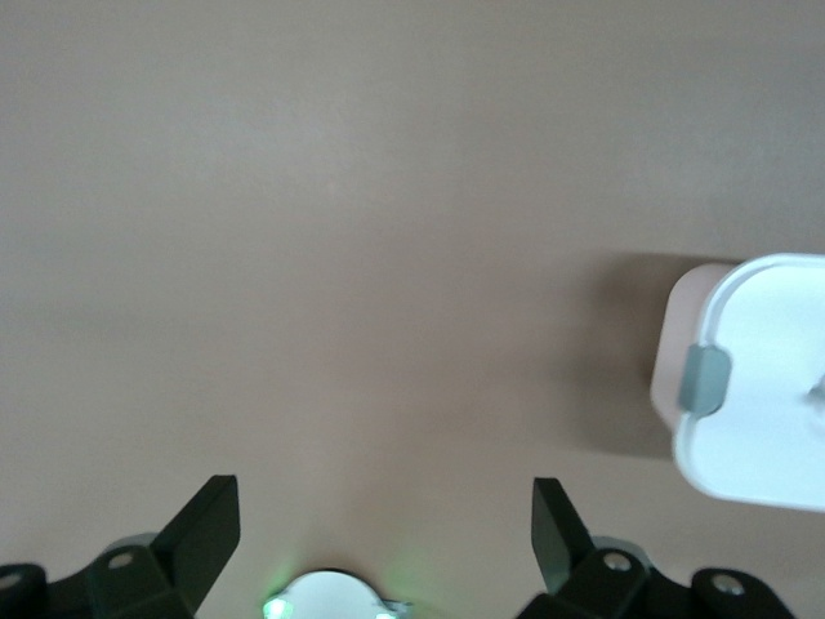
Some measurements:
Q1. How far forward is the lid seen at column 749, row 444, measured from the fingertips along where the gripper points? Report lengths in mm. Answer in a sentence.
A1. Counting only the direction the gripper points, the lid is ahead of the jaw tips by 291 mm.

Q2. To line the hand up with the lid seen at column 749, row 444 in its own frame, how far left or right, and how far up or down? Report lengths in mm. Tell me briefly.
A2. Move 320 mm to the right and 84 mm down.

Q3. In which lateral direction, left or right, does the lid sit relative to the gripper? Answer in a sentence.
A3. The lateral correction needed for the lid is to the right.

